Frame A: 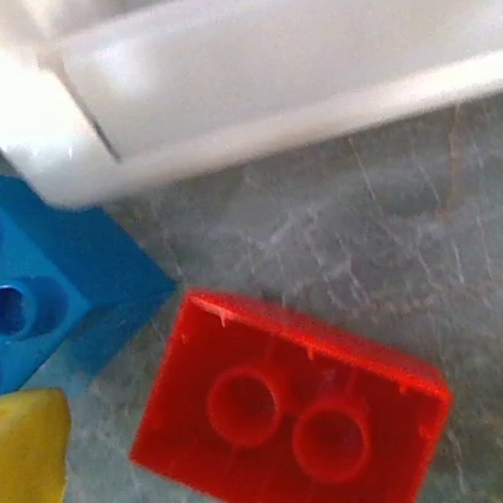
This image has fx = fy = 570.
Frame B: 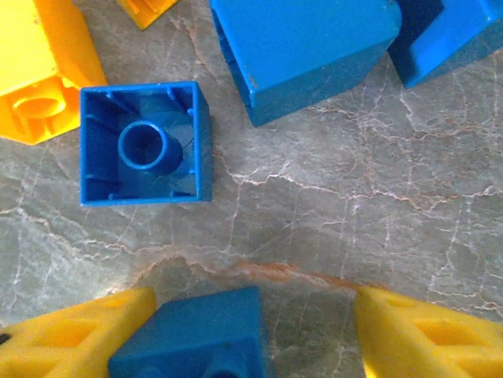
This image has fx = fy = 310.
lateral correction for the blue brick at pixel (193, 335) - Left.
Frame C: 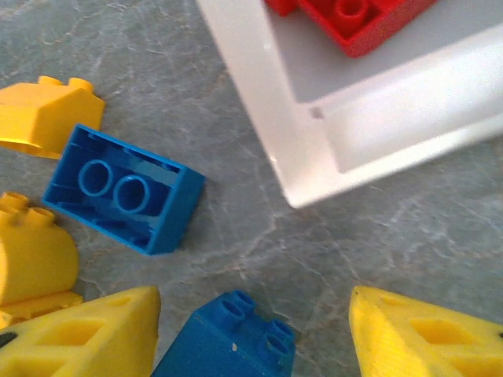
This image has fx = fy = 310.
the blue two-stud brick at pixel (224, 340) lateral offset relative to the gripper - 0.9 cm to the left.
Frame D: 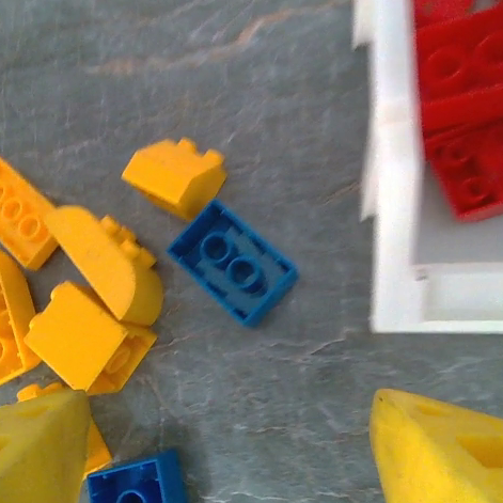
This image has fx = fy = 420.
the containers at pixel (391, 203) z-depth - 11.7 cm.
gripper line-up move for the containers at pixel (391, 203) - 4.5 cm to the right / 3.4 cm up.
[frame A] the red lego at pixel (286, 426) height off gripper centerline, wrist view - 0.6 cm down.
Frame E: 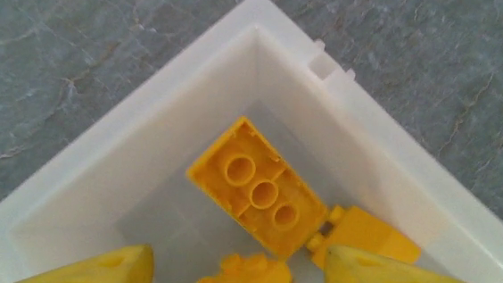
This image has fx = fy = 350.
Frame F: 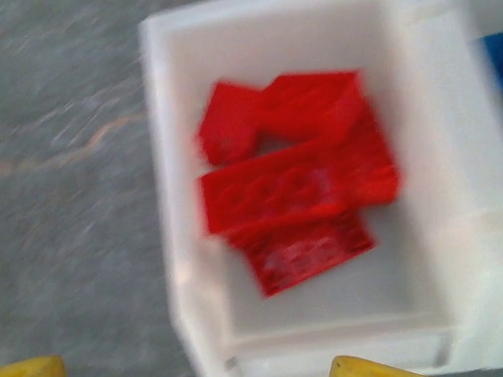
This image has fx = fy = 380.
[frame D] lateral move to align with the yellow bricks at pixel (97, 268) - 5.7 cm to the left.
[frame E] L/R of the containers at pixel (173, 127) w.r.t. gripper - Left.
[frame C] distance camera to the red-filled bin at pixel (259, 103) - 6.5 cm.
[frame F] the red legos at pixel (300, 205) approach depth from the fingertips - 9.1 cm.
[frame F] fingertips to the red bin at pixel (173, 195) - 8.3 cm.
